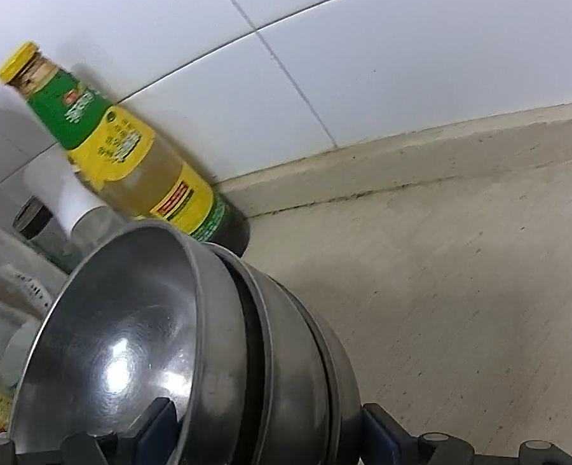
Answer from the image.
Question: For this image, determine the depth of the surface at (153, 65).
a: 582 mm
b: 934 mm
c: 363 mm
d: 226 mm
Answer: c

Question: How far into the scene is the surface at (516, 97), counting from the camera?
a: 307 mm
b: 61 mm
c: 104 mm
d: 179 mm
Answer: a

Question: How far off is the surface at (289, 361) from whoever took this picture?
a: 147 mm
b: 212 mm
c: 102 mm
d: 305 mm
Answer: c

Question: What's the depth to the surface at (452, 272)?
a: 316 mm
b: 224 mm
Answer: a

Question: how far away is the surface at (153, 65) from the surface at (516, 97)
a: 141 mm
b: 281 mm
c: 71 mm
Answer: b

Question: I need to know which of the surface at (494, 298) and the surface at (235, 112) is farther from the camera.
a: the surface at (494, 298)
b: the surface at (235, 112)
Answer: b

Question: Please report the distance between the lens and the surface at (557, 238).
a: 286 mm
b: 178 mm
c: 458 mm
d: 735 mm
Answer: a

